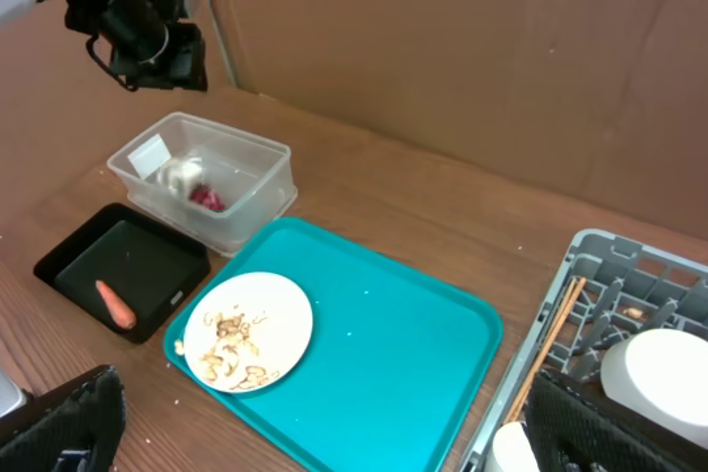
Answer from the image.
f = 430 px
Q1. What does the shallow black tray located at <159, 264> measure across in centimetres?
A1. 18.8

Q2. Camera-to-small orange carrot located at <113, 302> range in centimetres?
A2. 64.9

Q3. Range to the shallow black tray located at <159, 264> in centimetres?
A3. 73.5

